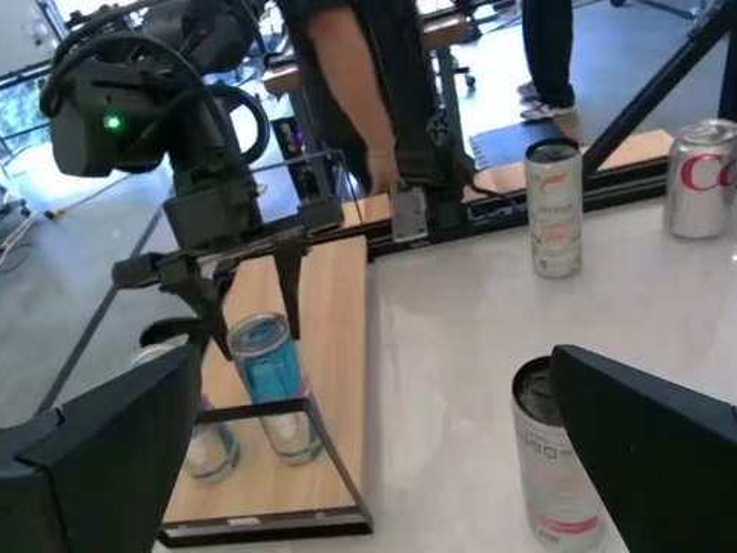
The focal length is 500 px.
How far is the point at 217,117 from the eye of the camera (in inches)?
14.19

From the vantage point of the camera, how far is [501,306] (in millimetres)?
607

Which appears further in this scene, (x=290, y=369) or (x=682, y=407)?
(x=290, y=369)

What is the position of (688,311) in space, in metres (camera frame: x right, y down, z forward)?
(0.329, 0.036, 0.536)

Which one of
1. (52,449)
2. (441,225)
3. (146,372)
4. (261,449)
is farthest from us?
(441,225)

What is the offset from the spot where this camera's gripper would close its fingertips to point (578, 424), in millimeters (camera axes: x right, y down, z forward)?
(39, 9, -10)

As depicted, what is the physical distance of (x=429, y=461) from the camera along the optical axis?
18.44 inches

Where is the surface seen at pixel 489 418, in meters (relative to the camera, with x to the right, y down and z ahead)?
(0.116, 0.138, 0.490)

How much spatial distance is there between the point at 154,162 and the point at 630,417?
0.348 m

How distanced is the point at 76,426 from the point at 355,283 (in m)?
0.575

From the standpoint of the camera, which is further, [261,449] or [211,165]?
[261,449]

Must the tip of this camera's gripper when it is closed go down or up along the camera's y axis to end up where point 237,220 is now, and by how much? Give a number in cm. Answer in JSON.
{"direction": "up", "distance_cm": 5.8}

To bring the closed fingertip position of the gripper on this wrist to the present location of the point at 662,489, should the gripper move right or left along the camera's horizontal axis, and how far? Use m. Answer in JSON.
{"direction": "right", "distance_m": 0.044}

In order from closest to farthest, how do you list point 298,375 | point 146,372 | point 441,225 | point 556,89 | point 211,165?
point 146,372
point 211,165
point 298,375
point 441,225
point 556,89

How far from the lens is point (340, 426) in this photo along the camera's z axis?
1.535 ft

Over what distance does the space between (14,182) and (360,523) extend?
4645mm

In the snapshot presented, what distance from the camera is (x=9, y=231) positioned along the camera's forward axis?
3.463 meters

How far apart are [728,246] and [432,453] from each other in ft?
1.383

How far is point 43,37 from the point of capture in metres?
3.702

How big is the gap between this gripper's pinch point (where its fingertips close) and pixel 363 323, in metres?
0.469

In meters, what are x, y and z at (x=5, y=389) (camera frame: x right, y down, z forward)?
(-1.648, 0.513, 2.113)

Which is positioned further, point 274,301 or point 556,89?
point 556,89

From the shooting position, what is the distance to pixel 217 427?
430 millimetres

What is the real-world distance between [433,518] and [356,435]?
94mm

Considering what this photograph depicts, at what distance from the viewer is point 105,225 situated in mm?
3343

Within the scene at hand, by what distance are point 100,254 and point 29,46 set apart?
81.11 inches

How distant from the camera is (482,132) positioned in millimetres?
2769
